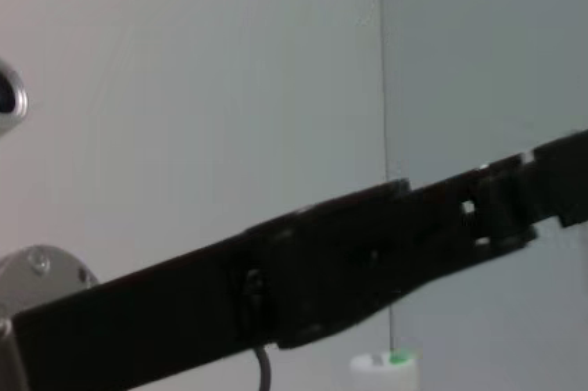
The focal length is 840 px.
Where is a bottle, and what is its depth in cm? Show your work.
Location: (380, 390)
Edge pixels: (348, 387), (420, 387)
Span in the image = 420 - 348 = 72 px
Real span ≈ 3.3 cm
Distance from the camera = focal length * real span / span in the image = 840 * 3.3 / 72 = 38.5 cm
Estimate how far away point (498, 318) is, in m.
0.715
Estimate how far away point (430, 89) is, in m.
0.812
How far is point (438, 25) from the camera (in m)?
0.799
